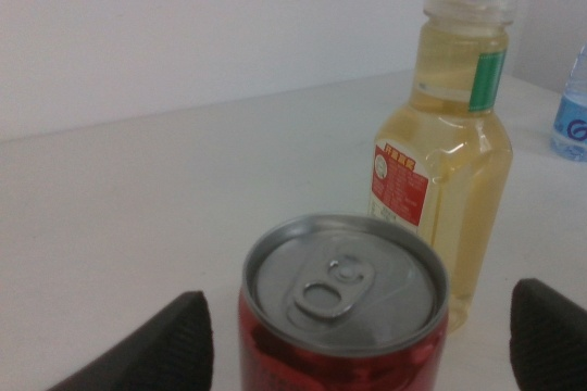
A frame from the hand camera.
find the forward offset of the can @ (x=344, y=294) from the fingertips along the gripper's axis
0.7 centimeters

